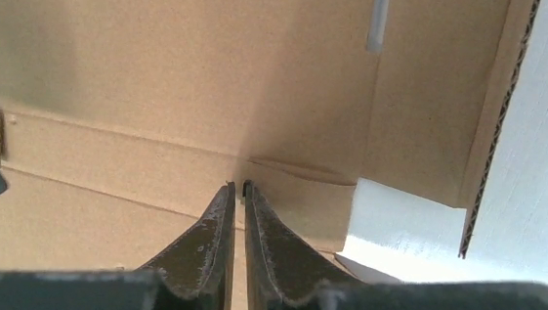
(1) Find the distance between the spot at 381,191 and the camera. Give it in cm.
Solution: 14.0cm
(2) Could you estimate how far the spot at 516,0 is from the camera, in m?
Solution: 0.111m
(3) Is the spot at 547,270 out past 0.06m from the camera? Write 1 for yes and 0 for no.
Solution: 1
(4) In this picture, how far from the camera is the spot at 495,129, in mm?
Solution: 123mm
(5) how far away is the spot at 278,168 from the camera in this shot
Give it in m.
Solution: 0.147m
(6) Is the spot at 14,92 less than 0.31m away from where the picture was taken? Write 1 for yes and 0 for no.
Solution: 1
